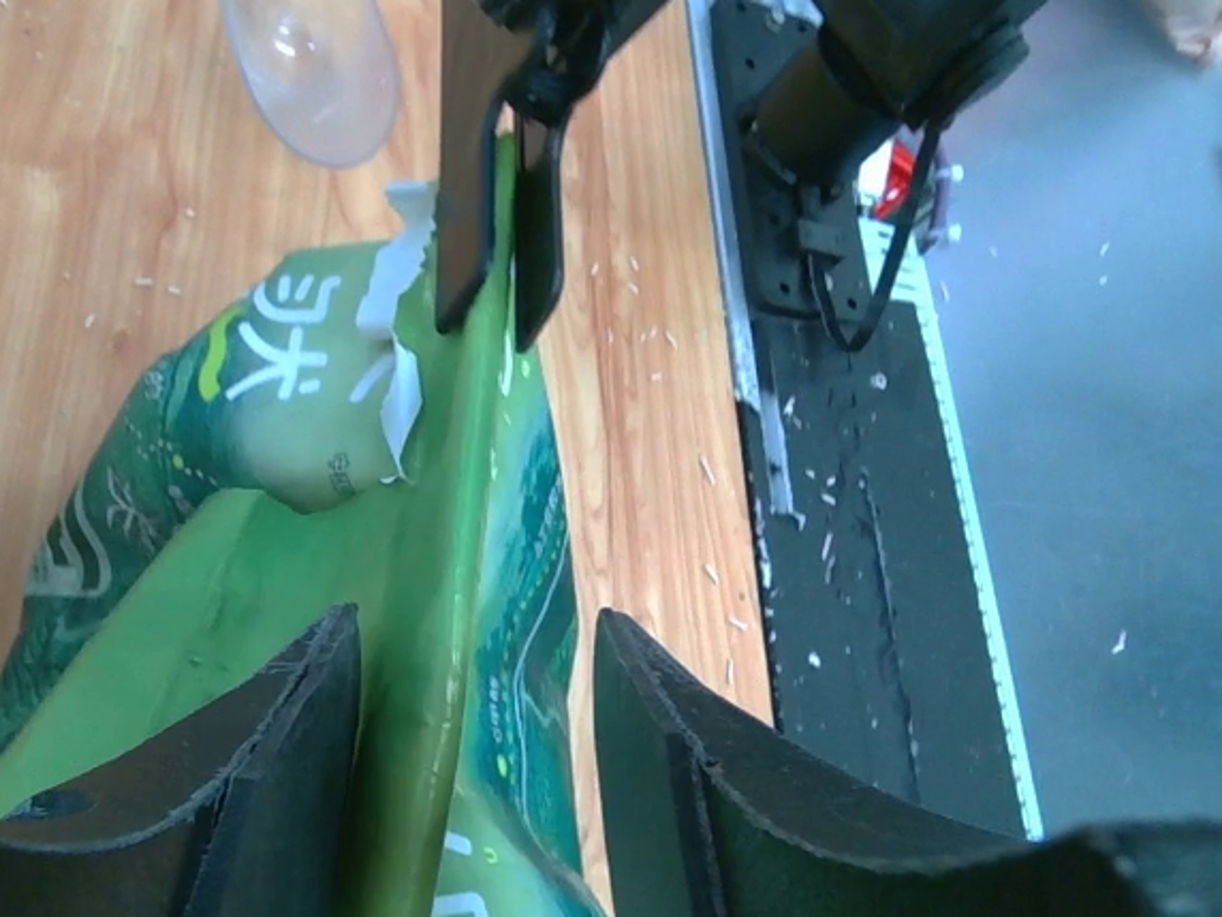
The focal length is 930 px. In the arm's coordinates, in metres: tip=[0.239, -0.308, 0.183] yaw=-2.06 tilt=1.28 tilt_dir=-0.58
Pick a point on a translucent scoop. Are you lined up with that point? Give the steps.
Translucent scoop: at (312, 43)
Where the gripper would land if lowered vertically: (321, 761)
Error right in the image ≈ -0.027 m
Error up in the image ≈ 0.303 m
Image right, in the arm's axes = (cos(yaw), sin(yaw)) = (cos(-2.06), sin(-2.06)) = (-0.470, -0.883)
Image up, in the arm's axes = (-sin(yaw), cos(yaw)) = (0.883, -0.470)
Move = error right × image right + error up × image up = -0.027 × (-0.470, -0.883) + 0.303 × (0.883, -0.470) = (0.280, -0.119) m
New position = tip + move = (0.239, -0.308) + (0.280, -0.119) = (0.519, -0.427) m
Length of the move = √(0.280² + (-0.119)²) = 0.304 m
Lined up (within 0.02 m)? 0.304 ≥ 0.02, so no
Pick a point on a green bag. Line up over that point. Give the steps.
Green bag: at (263, 511)
Where the gripper would land if lowered vertically: (321, 761)
Error right in the image ≈ -0.033 m
Error up in the image ≈ 0.032 m
Image right, in the arm's axes = (cos(yaw), sin(yaw)) = (cos(-2.06), sin(-2.06)) = (-0.470, -0.883)
Image up, in the arm's axes = (-sin(yaw), cos(yaw)) = (0.883, -0.470)
Move = error right × image right + error up × image up = -0.033 × (-0.470, -0.883) + 0.032 × (0.883, -0.470) = (0.044, 0.014) m
New position = tip + move = (0.239, -0.308) + (0.044, 0.014) = (0.283, -0.294) m
Length of the move = √(0.044² + 0.014²) = 0.046 m
Lined up already (within 0.02 m)? 0.046 ≥ 0.02, so no
